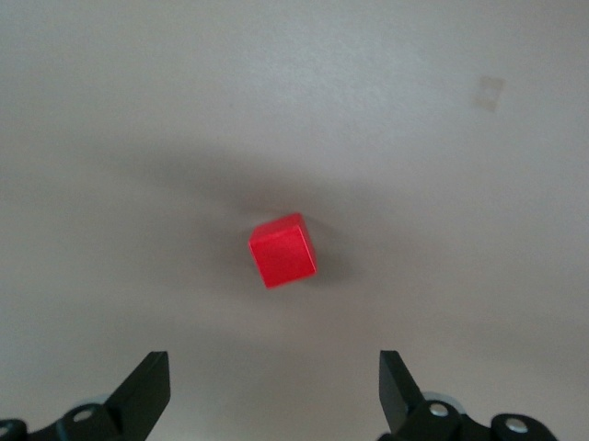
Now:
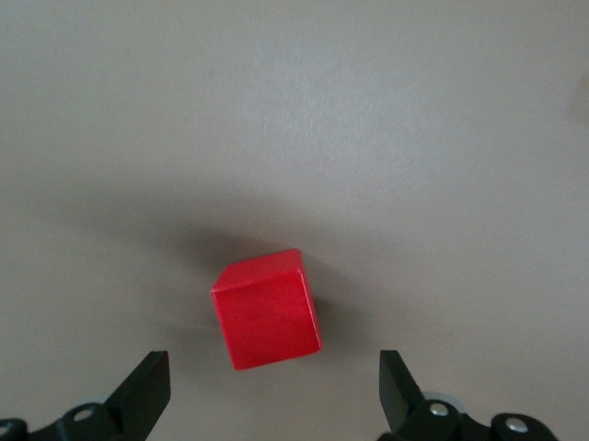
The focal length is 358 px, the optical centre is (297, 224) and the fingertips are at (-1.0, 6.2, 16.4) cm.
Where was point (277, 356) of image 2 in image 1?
[290, 278]
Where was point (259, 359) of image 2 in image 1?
[280, 281]
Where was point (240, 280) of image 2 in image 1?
[266, 235]
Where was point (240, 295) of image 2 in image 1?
[266, 244]
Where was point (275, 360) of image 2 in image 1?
[289, 281]
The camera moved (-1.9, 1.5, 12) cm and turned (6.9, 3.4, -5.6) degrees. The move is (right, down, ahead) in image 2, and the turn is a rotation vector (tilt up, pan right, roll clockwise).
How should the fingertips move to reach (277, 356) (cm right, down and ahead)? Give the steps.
Match in image 1: (290, 278)
Lens distortion: small
With the camera's turn undone = (290, 278) rotated by (-6.9, -3.4, 5.6) degrees = (261, 321)
Parallax in y = 321 - 356 = -35 px
Pixels from centre = 321 - 224 = 97 px
Depth = (focal length * move down - pixels from centre * move ahead) / parallax = (358 * 1.5 - 97 * 12) / (-35) = (537 - 1164) / (-35) = -627 / (-35) = 17.9 cm
Right of the camera = (x - centre x) * depth / focal length = (277 - 297) * 17.9 / 358 = -1.0 cm
Down from the camera = (y - centre y) * depth / focal length = (356 - 224) * 17.9 / 358 = 6.6 cm
From the fingertips = (right, down, depth) - fingertips = (-1.0, 6.6, 17.9) - (-1.0, 6.2, 16.4) = (0.0, 0.4, 1.5) cm
Between the fingers? maybe
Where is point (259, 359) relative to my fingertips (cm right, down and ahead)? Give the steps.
Match in image 1: (280, 281)
Lens distortion: small
With the camera's turn undone = (280, 281) rotated by (-6.9, -3.4, 5.6) degrees = (250, 324)
Parallax in y = 324 - 359 = -35 px
Pixels from centre = 324 - 224 = 100 px
Depth = (focal length * move down - pixels from centre * move ahead) / parallax = (358 * 1.5 - 100 * 12) / (-35) = (537 - 1200) / (-35) = -663 / (-35) = 18.9 cm
Right of the camera = (x - centre x) * depth / focal length = (259 - 297) * 18.9 / 358 = -2.0 cm
Down from the camera = (y - centre y) * depth / focal length = (359 - 224) * 18.9 / 358 = 7.1 cm
From the fingertips = (right, down, depth) - fingertips = (-2.0, 7.1, 18.9) - (-1.0, 6.2, 16.4) = (-1.0, 0.9, 2.5) cm
Between the fingers? no
